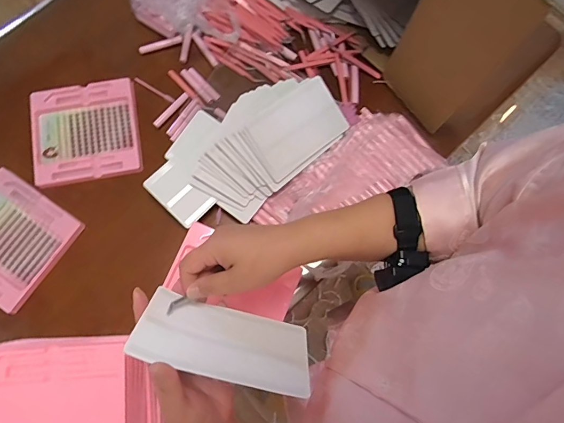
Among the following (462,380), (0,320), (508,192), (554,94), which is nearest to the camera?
(462,380)

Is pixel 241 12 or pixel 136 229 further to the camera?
pixel 241 12

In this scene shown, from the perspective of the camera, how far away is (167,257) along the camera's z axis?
2.278 ft

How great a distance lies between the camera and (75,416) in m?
0.48

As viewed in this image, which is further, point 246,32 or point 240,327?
point 246,32

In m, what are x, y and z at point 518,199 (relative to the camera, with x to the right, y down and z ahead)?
(0.188, -0.010, 0.328)

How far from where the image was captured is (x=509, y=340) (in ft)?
0.81

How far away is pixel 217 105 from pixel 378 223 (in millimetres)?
466

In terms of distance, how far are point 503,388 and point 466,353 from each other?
3.4 centimetres

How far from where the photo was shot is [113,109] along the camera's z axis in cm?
75.6

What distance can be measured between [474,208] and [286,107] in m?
0.39

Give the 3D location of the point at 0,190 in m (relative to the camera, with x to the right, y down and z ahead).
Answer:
(-0.511, -0.038, 0.695)

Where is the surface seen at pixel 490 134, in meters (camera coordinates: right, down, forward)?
(0.834, -0.310, 1.649)

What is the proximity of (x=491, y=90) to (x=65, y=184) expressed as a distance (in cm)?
87.0

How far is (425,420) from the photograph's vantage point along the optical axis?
273mm

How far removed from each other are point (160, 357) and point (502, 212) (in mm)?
324

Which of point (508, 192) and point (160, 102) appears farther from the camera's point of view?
point (160, 102)

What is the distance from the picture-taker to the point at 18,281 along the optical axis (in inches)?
26.09

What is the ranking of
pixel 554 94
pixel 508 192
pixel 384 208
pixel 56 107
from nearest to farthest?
pixel 508 192 < pixel 384 208 < pixel 56 107 < pixel 554 94

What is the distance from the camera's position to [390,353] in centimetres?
33.4

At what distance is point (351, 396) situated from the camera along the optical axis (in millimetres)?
347

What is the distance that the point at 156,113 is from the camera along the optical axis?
75.1 centimetres

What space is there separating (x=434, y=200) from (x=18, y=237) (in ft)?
2.29
